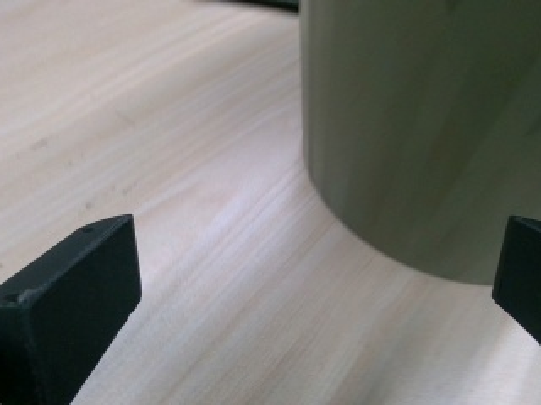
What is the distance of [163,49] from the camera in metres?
0.269

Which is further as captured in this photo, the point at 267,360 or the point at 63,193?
the point at 63,193

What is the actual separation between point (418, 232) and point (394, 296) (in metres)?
0.032

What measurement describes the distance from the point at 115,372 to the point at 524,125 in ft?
0.512

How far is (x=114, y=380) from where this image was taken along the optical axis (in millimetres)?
137

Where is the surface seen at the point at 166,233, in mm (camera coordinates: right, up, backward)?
(-49, -15, -174)

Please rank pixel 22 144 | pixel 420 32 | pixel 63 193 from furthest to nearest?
pixel 22 144 → pixel 63 193 → pixel 420 32

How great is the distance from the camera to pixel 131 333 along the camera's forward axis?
0.483 feet

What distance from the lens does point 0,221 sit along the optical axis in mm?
179

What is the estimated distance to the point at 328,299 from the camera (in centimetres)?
15.5

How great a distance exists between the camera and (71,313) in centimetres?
6.2

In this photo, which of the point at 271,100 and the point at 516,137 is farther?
the point at 271,100

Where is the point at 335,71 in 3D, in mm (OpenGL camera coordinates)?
(22, 44, -123)

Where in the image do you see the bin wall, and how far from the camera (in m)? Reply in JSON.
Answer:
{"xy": [467, 127], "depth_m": 0.099}

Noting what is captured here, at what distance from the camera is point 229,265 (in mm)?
165

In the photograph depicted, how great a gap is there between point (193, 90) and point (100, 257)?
7.47 inches

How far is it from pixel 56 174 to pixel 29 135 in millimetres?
39

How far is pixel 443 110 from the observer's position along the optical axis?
100 millimetres
